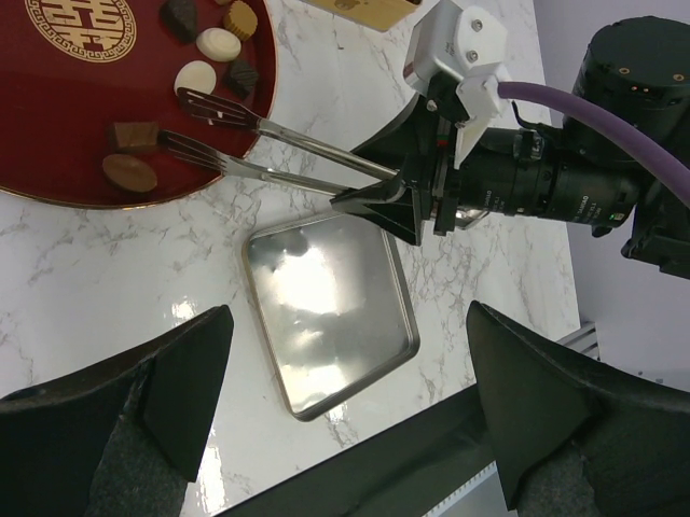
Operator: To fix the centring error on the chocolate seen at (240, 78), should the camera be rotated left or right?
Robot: Left.
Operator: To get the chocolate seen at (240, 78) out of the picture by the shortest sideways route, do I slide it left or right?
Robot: Left.
